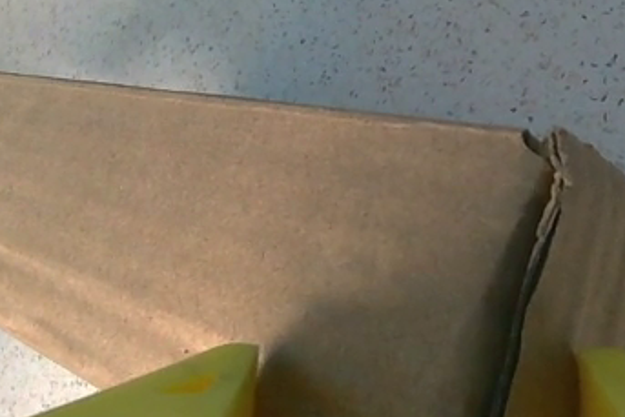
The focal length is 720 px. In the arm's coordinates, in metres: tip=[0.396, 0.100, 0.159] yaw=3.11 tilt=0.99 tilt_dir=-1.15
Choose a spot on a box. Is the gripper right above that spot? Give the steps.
Box: pixel (418, 272)
Going straight down, the gripper lands at: (421, 385)
Gap right in the picture ≈ 0.003 m
Gap up in the picture ≈ 0.013 m
Picture right, in the arm's axes = (cos(yaw), sin(yaw)) = (cos(3.11), sin(3.11)) = (-1.000, 0.032)
Picture up, in the arm's axes = (-sin(yaw), cos(yaw)) = (-0.032, -1.000)
Move = gap right × picture right + gap up × picture up = 0.003 × (-1.000, 0.032) + 0.013 × (-0.032, -1.000) = (-0.003, -0.013) m
Goal = tip + move = (0.396, 0.100) + (-0.003, -0.013) = (0.393, 0.087) m
Distance to move = √((-0.003)² + (-0.013)²) = 0.013 m
Lined up (within 0.02 m)? 0.013 < 0.02, so yes
